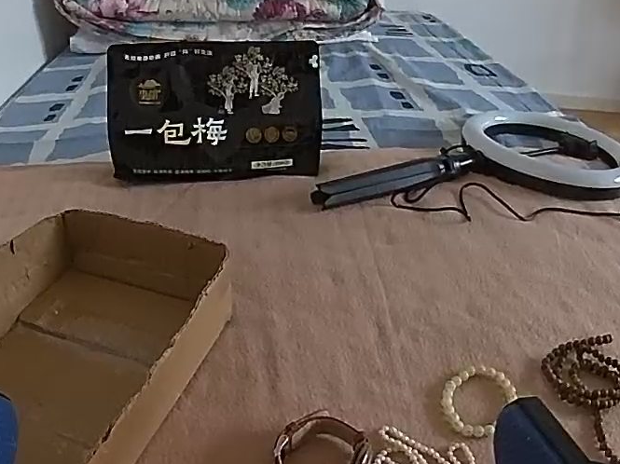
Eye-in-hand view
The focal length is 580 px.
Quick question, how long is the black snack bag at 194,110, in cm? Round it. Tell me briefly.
It's 24 cm long.

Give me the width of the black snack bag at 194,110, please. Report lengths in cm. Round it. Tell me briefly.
roughly 15 cm

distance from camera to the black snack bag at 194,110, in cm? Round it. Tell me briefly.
Maybe 62 cm.

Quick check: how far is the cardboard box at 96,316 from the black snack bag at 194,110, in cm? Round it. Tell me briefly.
Around 27 cm, point to point.

